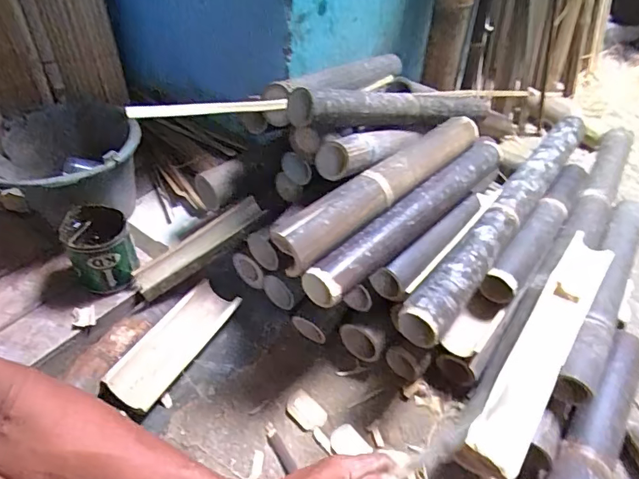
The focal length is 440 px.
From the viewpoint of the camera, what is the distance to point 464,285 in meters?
0.615

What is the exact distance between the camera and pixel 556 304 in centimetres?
67.2

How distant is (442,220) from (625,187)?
0.674m

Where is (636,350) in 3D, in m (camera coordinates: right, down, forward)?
(0.501, 0.175, 0.698)

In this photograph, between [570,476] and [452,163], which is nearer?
[570,476]

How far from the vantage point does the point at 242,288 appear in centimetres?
81.4

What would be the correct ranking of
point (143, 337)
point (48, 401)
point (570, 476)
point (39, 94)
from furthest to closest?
point (39, 94)
point (143, 337)
point (570, 476)
point (48, 401)

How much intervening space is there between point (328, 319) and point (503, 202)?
0.361m

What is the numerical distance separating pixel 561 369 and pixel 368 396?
0.914 feet

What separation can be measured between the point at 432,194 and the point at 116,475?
1.837 feet

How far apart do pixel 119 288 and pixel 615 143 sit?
1.073 meters

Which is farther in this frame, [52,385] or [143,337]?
[143,337]

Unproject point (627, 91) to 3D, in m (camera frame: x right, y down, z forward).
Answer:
(0.988, -0.475, 1.417)

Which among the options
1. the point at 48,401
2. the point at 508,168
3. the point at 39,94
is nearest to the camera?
the point at 48,401

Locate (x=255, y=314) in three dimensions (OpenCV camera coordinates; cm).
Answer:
(-11.3, 13.3, 78.2)

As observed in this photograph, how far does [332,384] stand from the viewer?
707mm

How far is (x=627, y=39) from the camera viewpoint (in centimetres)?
179.7

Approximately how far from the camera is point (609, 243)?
0.793 meters

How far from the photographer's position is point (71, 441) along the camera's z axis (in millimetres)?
337

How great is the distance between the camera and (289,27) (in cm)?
79.4

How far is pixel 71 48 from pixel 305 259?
0.750 metres

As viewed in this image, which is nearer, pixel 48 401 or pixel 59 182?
pixel 48 401

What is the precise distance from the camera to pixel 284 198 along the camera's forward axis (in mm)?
835
